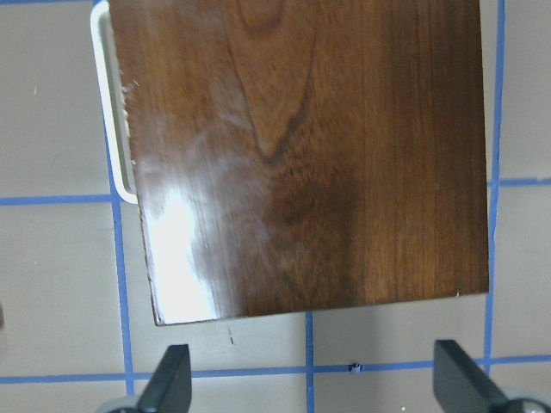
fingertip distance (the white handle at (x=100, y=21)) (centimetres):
31.7
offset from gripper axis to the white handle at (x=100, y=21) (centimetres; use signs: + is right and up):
-16.2, 19.2
